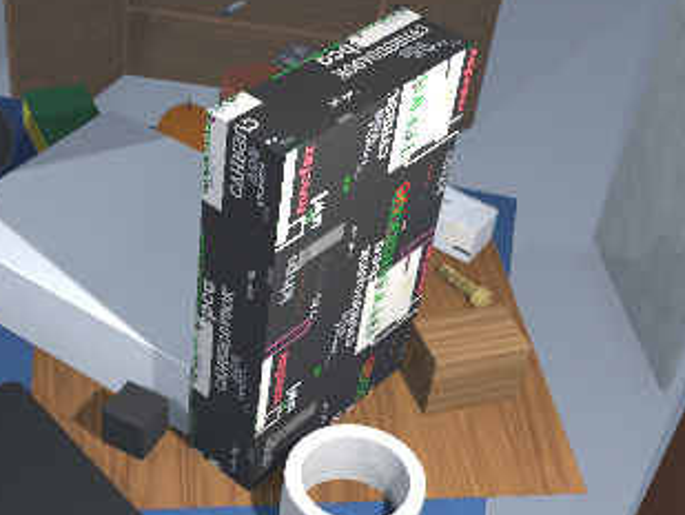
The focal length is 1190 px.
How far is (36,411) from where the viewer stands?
2.853 ft

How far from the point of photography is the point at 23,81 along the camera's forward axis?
242.9cm

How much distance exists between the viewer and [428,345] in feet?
2.971

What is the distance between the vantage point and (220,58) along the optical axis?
2.903 meters

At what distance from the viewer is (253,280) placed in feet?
2.408

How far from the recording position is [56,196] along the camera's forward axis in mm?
969

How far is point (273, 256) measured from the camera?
71.0 centimetres
